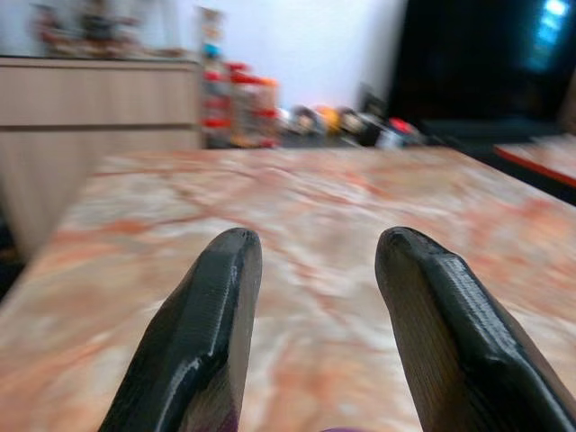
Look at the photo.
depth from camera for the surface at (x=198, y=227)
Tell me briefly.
The z-distance from the camera to the surface at (x=198, y=227) is 51.6 cm.
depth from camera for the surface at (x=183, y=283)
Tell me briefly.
The z-distance from the camera to the surface at (x=183, y=283) is 7.1 cm.
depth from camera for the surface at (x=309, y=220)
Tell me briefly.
The z-distance from the camera to the surface at (x=309, y=220) is 55.2 cm.
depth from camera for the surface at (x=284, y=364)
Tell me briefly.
The z-distance from the camera to the surface at (x=284, y=364) is 30.5 cm.
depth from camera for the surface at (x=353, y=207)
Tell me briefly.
The z-distance from the camera to the surface at (x=353, y=207) is 60.3 cm.
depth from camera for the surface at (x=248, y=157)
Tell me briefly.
The z-distance from the camera to the surface at (x=248, y=157) is 88.3 cm.
